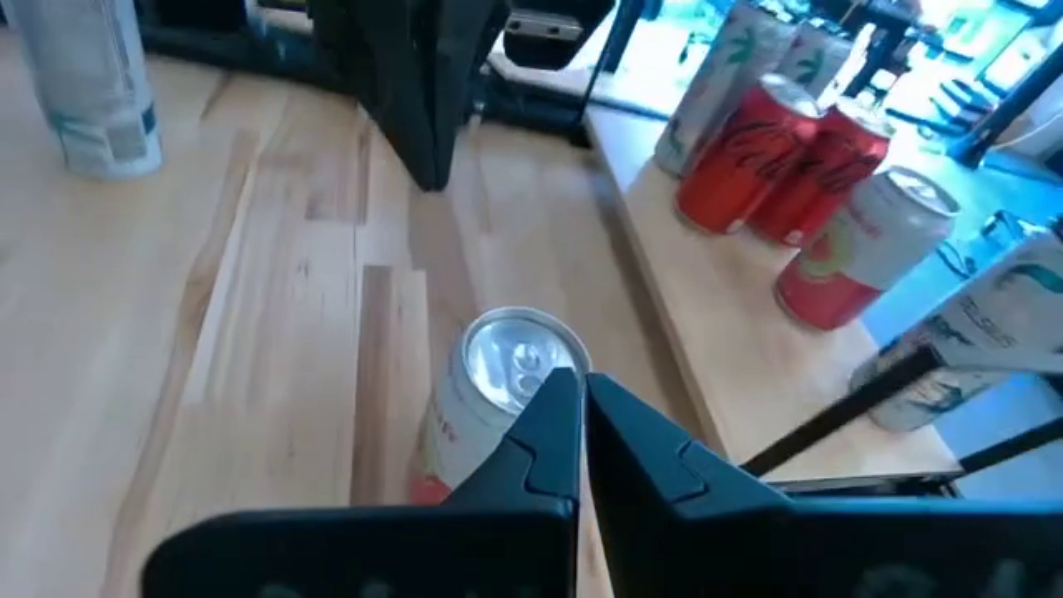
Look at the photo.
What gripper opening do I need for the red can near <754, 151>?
The true width of the red can near <754, 151> is 5.6 cm.
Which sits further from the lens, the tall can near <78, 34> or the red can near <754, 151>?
Comparing the tall can near <78, 34> and the red can near <754, 151>, the more distant object is the red can.
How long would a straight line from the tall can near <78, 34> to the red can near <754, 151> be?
The real-world distance between the tall can near <78, 34> and the red can near <754, 151> is approximately 42.4 cm.
